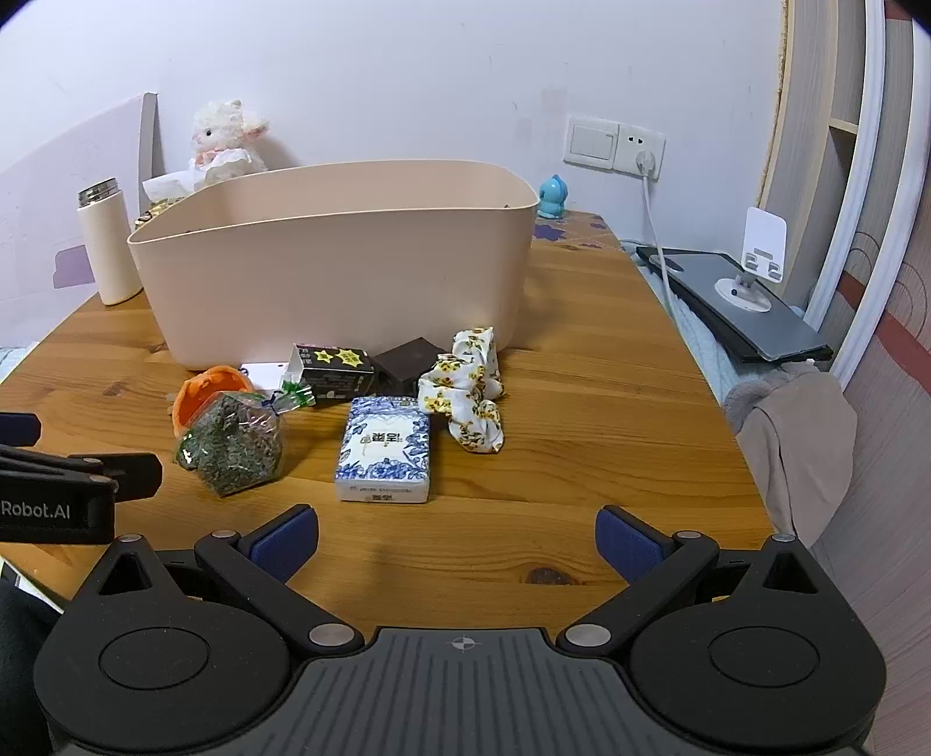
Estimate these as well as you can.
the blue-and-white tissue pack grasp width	47 millimetres
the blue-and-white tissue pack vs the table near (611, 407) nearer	the blue-and-white tissue pack
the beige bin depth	237 millimetres
